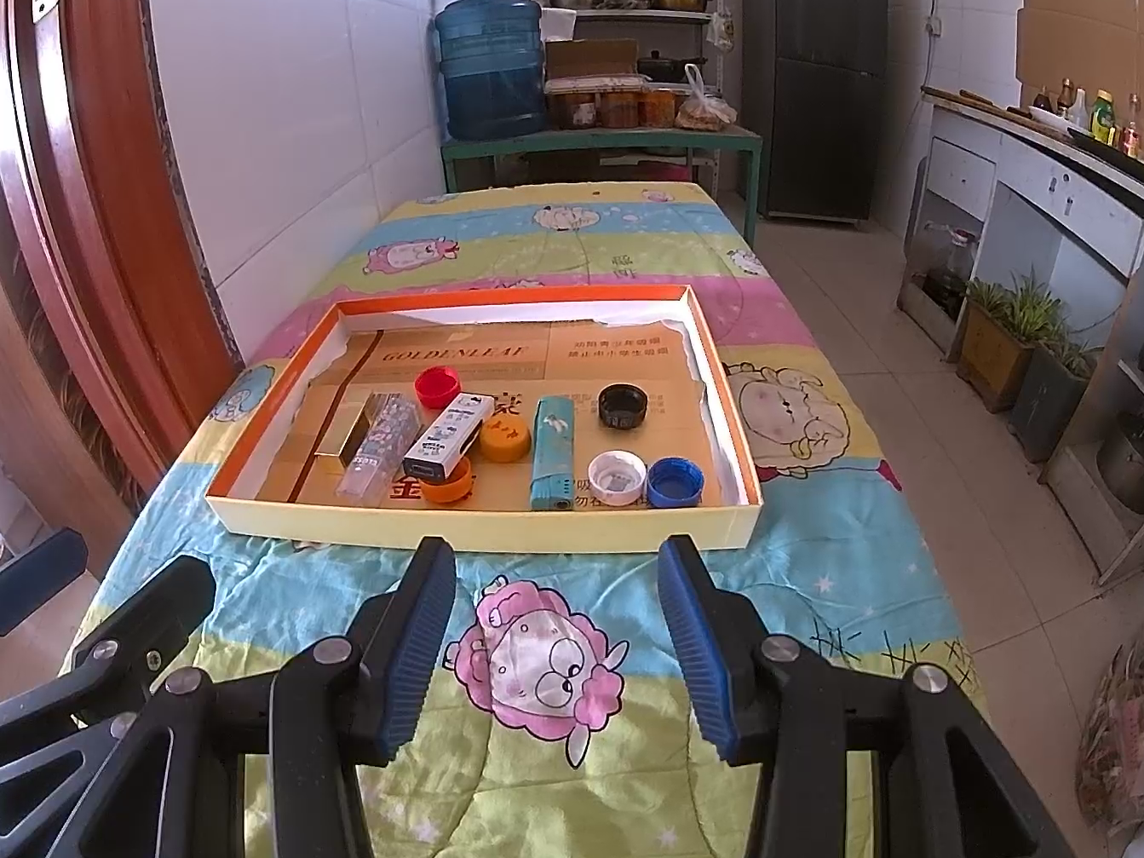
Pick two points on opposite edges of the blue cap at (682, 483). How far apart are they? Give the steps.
Physical size ≈ 3.1 cm
Opposite edges: (646, 483), (704, 483)
Size in pixels = 704 - 646 = 58 px
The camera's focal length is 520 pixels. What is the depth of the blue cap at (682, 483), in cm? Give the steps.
Depth = focal length · physical size / size in pixels = 520 · 3.1 / 58 = 27.8 cm
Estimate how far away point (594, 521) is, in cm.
23.1
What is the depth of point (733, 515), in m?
0.229
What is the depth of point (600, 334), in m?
0.404
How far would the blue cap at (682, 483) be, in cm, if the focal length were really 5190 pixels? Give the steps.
Depth = focal length · physical size / size in pixels = 5190 · 3.1 / 58 = 277.4 cm
